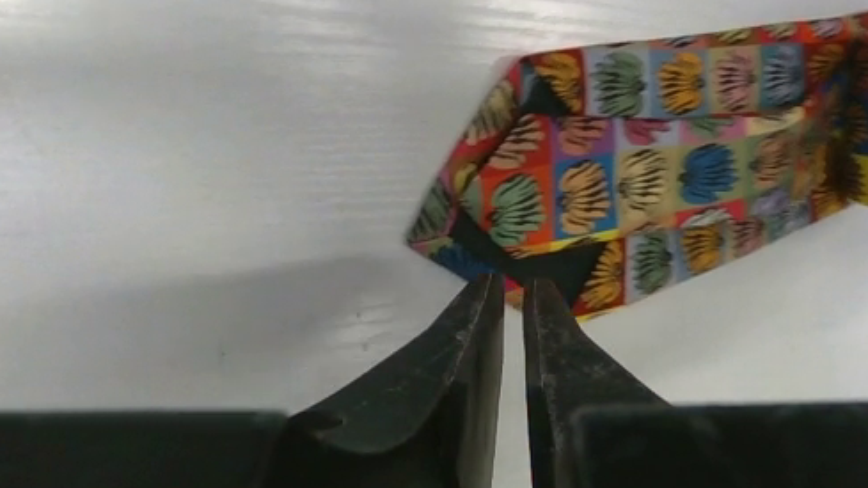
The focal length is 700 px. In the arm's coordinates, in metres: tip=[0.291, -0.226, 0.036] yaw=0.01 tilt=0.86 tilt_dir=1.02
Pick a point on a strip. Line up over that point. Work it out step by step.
Strip: at (712, 167)
Going straight down, the gripper lands at: (457, 259)
Offset right in the picture ≈ 0.078 m
Offset up in the picture ≈ 0.018 m
Picture right, in the arm's axes = (cos(yaw), sin(yaw)) = (cos(0.01), sin(0.01)) = (1.000, 0.010)
Picture up, in the arm's axes = (-sin(yaw), cos(yaw)) = (-0.010, 1.000)
Move = offset right × picture right + offset up × picture up = 0.078 × (1.000, 0.010) + 0.018 × (-0.010, 1.000) = (0.078, 0.019) m
New position = tip + move = (0.291, -0.226) + (0.078, 0.019) = (0.369, -0.207) m
Distance to move = √(0.078² + 0.019²) = 0.080 m
Lined up before the move (within 0.02 m)? 0.080 ≥ 0.02, so no
